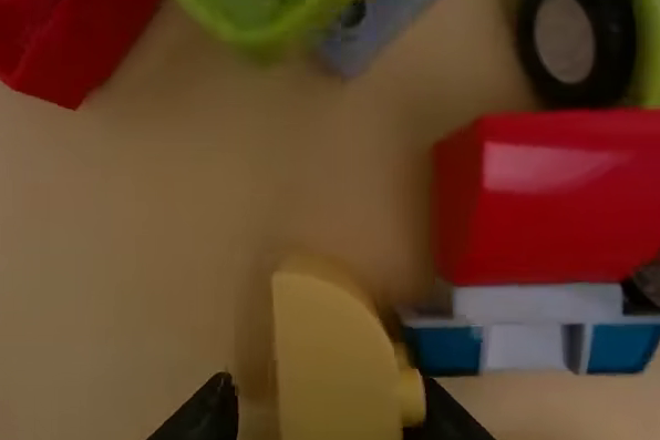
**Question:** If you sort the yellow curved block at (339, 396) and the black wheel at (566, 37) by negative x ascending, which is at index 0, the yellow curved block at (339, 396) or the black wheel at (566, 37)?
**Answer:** the black wheel

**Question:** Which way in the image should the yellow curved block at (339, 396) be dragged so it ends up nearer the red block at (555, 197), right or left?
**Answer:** right

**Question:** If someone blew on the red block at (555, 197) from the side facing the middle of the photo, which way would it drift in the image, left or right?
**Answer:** right

